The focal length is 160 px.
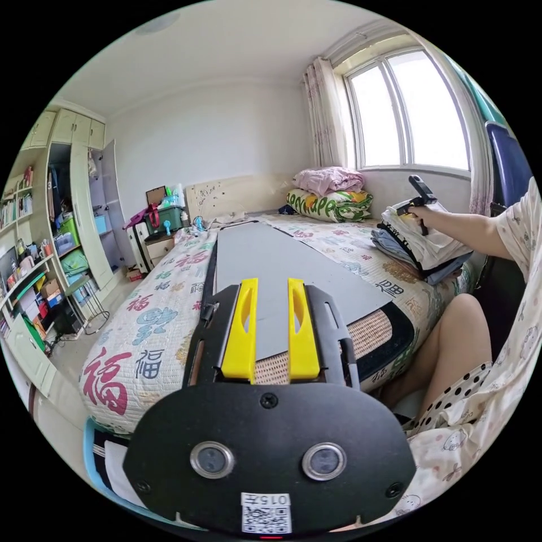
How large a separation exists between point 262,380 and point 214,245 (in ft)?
5.13

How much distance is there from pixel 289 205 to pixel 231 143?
2.06 metres

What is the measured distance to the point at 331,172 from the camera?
214.2cm

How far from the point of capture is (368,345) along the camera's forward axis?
0.45 metres

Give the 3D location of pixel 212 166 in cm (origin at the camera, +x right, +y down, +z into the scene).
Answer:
(-137.5, -254.5, 298.8)

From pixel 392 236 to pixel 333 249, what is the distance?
48.0 centimetres

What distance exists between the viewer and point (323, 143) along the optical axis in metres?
2.69

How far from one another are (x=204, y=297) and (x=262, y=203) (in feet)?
10.87

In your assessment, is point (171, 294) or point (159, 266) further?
point (159, 266)

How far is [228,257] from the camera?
124.3 centimetres

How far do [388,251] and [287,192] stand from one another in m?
3.20

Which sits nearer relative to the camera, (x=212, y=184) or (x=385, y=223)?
(x=385, y=223)

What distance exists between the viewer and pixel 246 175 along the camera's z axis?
322.8 cm

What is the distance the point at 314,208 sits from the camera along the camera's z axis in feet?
7.93

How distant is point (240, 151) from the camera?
297.6 cm

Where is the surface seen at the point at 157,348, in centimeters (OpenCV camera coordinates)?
(-46.6, 29.1, 50.2)

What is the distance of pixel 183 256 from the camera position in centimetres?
155.1

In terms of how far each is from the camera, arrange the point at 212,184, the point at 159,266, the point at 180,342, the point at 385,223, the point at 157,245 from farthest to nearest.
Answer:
the point at 212,184, the point at 157,245, the point at 159,266, the point at 385,223, the point at 180,342

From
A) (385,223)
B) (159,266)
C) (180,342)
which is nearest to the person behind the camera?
(180,342)

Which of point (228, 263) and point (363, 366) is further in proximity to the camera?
point (228, 263)

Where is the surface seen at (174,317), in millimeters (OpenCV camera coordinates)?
(-486, 203, 689)

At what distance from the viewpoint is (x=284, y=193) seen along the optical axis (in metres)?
3.55

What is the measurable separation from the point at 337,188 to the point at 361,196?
47.1 centimetres
